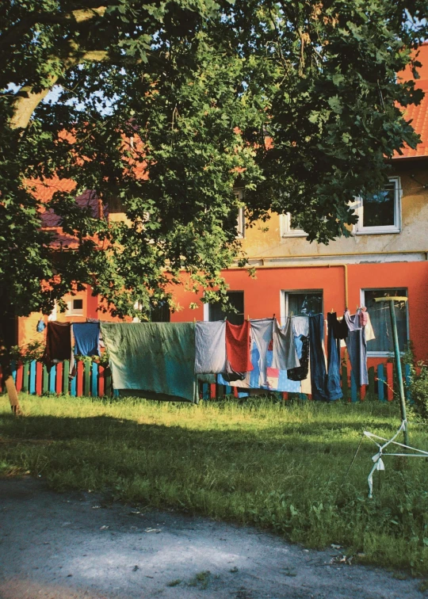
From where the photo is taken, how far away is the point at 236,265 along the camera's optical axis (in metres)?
17.1

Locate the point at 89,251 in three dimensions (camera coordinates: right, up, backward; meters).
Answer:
(-2.04, 0.78, -9.95)

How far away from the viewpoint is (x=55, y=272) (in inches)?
382

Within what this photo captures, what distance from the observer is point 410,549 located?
174 inches

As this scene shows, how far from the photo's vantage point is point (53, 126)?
9344mm

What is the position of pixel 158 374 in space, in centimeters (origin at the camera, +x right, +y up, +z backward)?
(-115, -155, -1259)

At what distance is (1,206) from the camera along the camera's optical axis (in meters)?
8.21

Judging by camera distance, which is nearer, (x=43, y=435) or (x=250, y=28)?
(x=250, y=28)

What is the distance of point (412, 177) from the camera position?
15.7 metres

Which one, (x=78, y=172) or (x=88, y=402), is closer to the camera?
(x=78, y=172)

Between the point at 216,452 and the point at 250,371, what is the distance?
4.52 meters

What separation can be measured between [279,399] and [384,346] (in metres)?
4.43

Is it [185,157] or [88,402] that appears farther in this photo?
[88,402]

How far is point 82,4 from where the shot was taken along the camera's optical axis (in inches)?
246

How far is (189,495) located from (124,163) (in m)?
6.03

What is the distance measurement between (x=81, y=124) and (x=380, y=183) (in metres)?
5.57

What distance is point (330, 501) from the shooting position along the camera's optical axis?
551cm

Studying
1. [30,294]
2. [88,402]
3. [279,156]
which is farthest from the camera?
[88,402]

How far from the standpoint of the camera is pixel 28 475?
702cm

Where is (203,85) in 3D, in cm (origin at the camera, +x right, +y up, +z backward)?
(-17, 335, -955)

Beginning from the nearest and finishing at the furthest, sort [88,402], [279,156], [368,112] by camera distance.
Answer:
[368,112], [279,156], [88,402]

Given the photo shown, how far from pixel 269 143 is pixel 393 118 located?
37.8 ft

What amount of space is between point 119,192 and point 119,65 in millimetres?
1948
